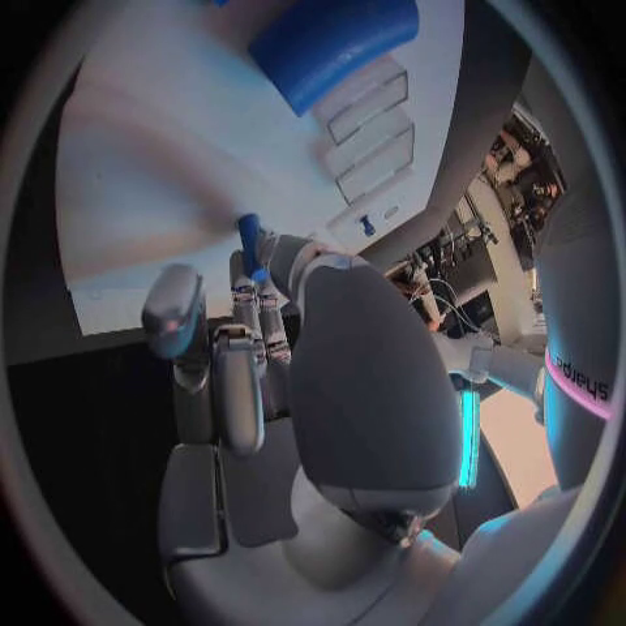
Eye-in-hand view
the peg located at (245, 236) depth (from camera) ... 11.1 cm
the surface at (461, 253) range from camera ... 111.9 cm
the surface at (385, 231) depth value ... 29.1 cm
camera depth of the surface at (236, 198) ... 10.4 cm
